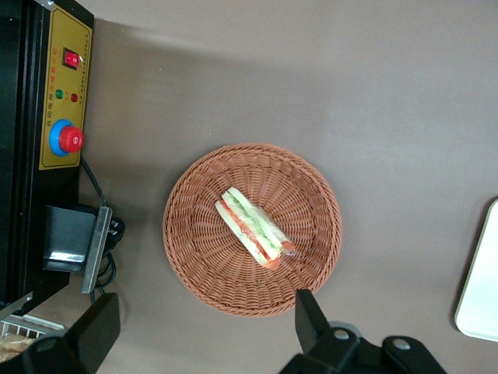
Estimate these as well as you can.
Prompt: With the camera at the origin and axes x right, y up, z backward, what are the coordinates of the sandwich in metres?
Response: (0.008, -0.054, -0.443)

